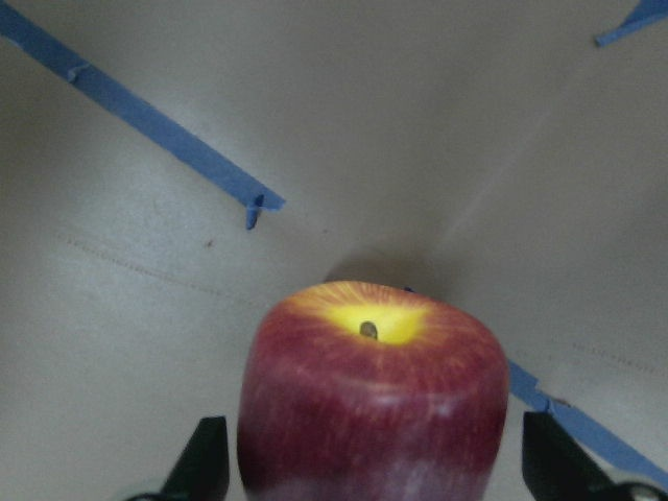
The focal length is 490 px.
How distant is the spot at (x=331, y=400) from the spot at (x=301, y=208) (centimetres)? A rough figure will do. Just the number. 8
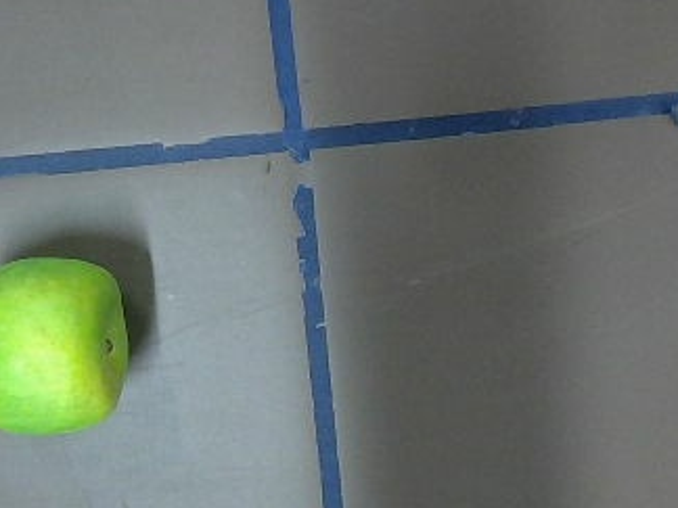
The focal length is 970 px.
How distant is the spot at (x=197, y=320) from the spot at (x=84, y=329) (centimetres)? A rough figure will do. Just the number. 8
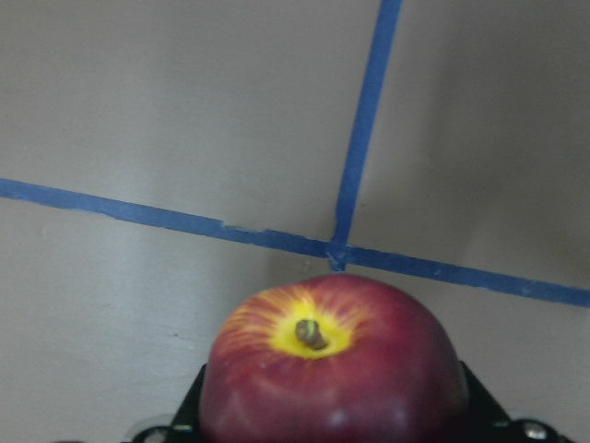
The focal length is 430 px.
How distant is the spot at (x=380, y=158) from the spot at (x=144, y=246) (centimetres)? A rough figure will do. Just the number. 13
